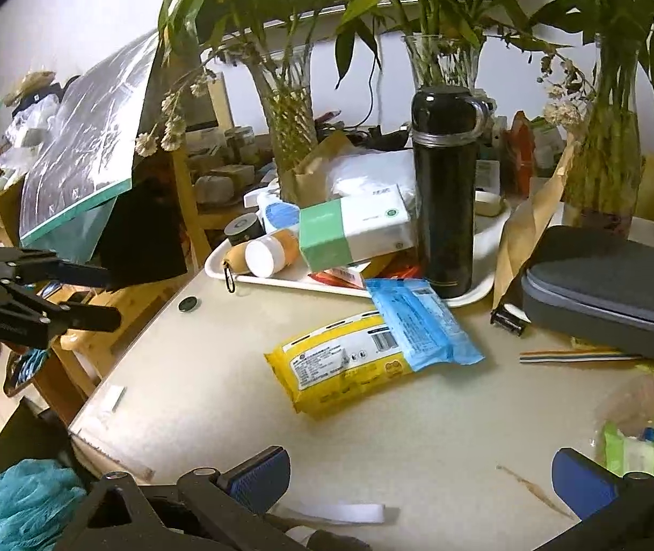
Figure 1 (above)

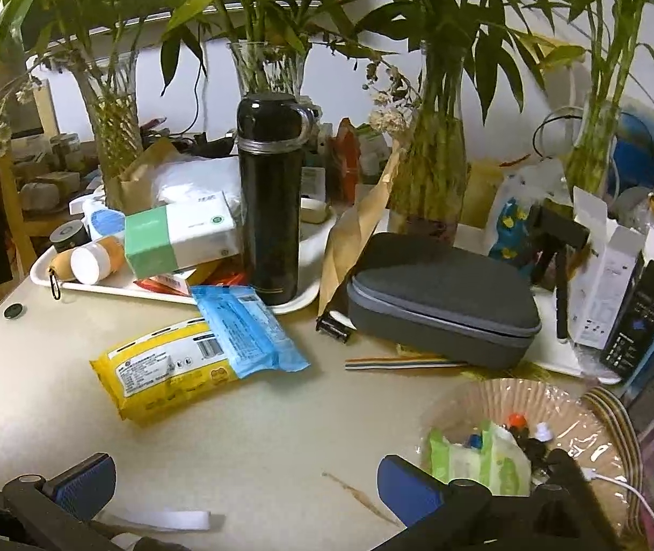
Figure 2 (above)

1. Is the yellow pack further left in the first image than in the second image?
no
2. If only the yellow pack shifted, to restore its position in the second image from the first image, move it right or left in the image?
left
